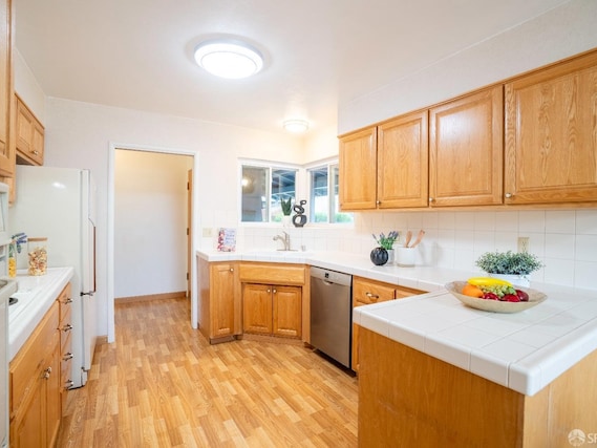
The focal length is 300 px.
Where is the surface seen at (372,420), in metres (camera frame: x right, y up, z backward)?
(0.29, -0.75, -1.15)

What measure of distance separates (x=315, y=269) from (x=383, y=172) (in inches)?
41.4

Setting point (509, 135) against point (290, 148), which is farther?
point (290, 148)

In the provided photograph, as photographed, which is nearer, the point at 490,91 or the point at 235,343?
the point at 490,91

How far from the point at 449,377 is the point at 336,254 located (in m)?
2.32

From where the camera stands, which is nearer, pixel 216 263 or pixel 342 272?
pixel 342 272

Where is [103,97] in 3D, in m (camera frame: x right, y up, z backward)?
(-1.81, 1.18, -2.83)

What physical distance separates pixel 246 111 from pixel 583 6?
2596 mm

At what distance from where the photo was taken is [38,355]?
1293mm

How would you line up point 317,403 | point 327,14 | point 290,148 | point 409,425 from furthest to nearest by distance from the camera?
1. point 290,148
2. point 317,403
3. point 327,14
4. point 409,425

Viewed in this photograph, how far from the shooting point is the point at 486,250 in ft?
6.90

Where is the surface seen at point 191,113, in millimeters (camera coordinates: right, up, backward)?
(-1153, 1189, -3273)

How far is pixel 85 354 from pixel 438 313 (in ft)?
8.25

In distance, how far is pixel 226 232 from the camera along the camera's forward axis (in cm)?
341

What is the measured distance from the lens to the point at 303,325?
2935 mm

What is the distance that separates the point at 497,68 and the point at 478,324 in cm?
159

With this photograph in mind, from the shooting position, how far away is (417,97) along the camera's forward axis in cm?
227

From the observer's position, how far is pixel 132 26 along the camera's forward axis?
1790 millimetres

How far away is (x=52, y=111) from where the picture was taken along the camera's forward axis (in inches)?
113

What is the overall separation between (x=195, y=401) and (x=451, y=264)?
2117 mm

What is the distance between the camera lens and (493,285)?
3.95 ft

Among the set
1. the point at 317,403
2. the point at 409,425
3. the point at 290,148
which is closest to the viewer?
the point at 409,425

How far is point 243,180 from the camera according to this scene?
12.7 feet
